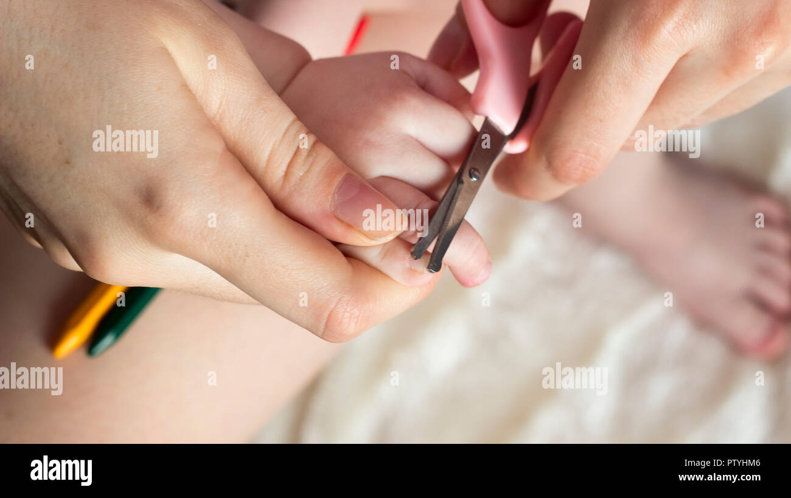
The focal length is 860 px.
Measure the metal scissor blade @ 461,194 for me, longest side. about 0.039 meters
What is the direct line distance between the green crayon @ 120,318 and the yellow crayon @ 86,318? about 0.010 meters
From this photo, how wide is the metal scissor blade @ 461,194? about 0.007 meters
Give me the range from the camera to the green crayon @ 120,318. about 0.257 meters
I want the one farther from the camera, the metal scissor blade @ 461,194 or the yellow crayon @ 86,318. the yellow crayon
